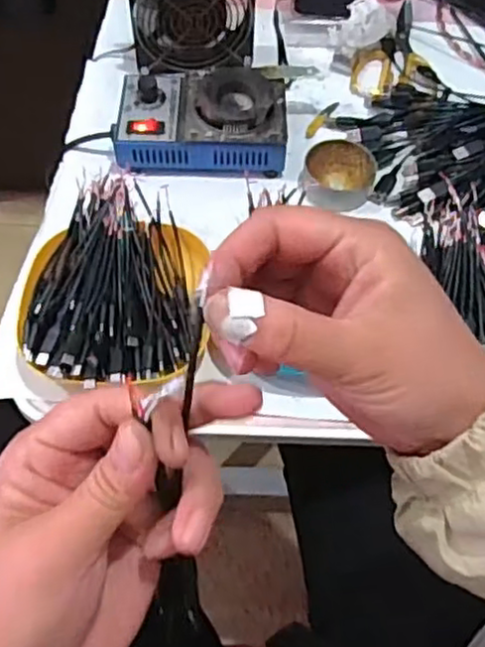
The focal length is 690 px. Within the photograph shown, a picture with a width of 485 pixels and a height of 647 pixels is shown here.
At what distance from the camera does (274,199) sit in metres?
0.558

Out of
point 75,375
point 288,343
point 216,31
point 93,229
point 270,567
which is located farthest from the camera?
point 270,567

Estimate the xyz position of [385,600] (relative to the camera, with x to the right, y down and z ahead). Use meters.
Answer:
(0.108, 0.205, 0.539)

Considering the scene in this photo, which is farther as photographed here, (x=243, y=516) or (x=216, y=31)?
(x=243, y=516)

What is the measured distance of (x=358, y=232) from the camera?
0.256 meters

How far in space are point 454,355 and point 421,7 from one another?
2.072 ft

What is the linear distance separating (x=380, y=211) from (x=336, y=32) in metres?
0.234

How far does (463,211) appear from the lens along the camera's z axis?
54.0 cm

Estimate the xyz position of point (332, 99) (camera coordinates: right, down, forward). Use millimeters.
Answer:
(91, -226, 672)

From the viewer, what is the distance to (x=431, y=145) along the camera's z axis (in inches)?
24.53

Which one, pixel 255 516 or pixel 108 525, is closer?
pixel 108 525

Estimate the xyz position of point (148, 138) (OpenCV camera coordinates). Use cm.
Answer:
(-8.1, -16.0, 58.8)

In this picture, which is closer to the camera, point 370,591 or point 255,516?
point 370,591

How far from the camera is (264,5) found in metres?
0.737

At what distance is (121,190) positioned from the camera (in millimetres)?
546

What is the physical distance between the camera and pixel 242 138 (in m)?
0.590

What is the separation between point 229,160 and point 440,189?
7.31 inches

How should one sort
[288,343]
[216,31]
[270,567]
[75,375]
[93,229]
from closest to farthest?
[288,343] < [75,375] < [93,229] < [216,31] < [270,567]

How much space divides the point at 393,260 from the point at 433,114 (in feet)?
1.461

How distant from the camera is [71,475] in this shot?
274 millimetres

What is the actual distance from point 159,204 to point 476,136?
1.016 ft

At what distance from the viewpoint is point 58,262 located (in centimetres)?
52.1

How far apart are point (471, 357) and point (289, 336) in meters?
0.077
